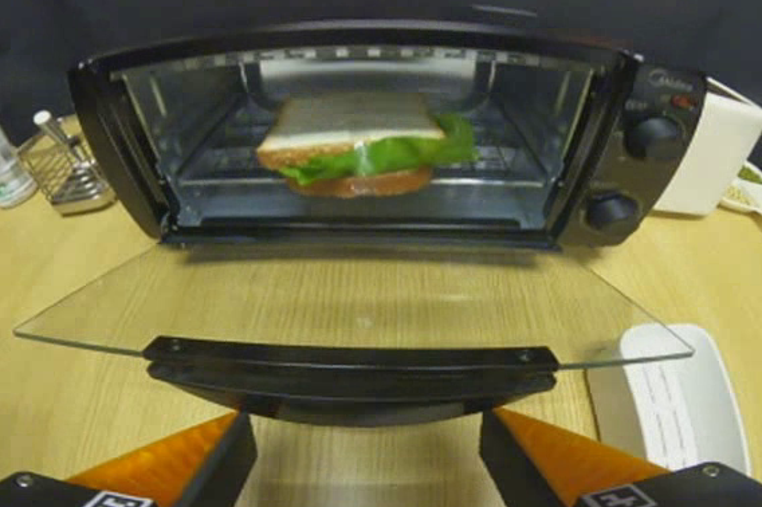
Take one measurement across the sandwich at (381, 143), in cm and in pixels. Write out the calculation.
Actual size ≈ 13.3 cm
Edges: (257, 149), (472, 139)
Size in the image = sqrt((472 - 257)^2 + (149 - 139)^2) = 215 px
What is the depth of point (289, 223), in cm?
31.4
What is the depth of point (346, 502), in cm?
20.4
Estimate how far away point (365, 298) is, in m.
0.307
